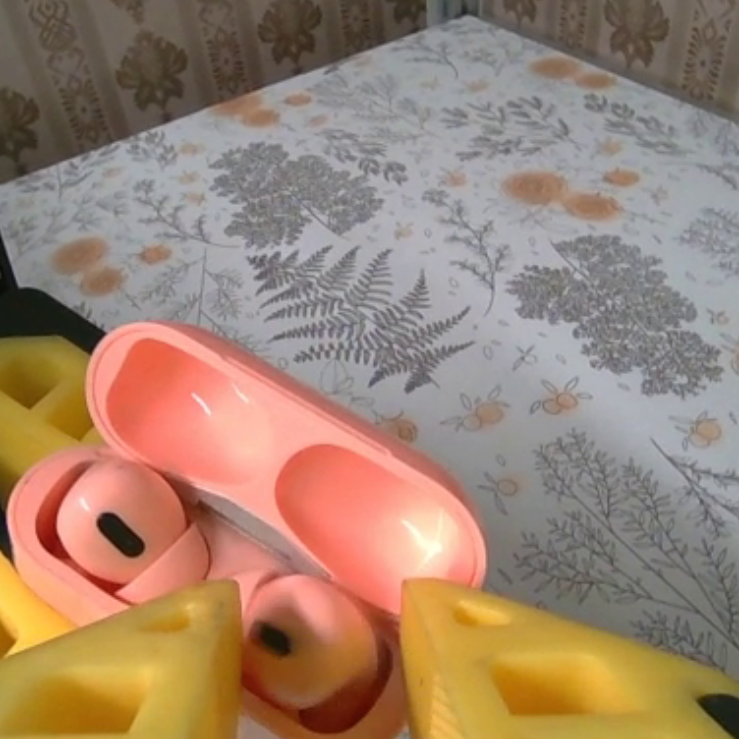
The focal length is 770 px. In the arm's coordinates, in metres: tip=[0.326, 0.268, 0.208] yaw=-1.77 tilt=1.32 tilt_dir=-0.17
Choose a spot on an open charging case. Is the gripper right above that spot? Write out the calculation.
Open charging case: at (280, 453)
Spot straight below the gripper: (322, 616)
Error right in the image: about -0.004 m
Error up in the image: about 0.018 m
Image right, in the arm's axes = (cos(yaw), sin(yaw)) = (cos(-1.77), sin(-1.77)) = (-0.198, -0.980)
Image up, in the arm's axes = (-sin(yaw), cos(yaw)) = (0.980, -0.198)
Move = error right * image right + error up * image up = -0.004 * (-0.198, -0.980) + 0.018 * (0.980, -0.198) = (0.018, 0.000) m
New position = tip + move = (0.326, 0.268) + (0.018, 0.000) = (0.344, 0.268) m
Distance to move = sqrt(0.018^2 + 0.000^2) = 0.018 m
Lined up (within 0.02 m)? 0.018 < 0.02, so yes
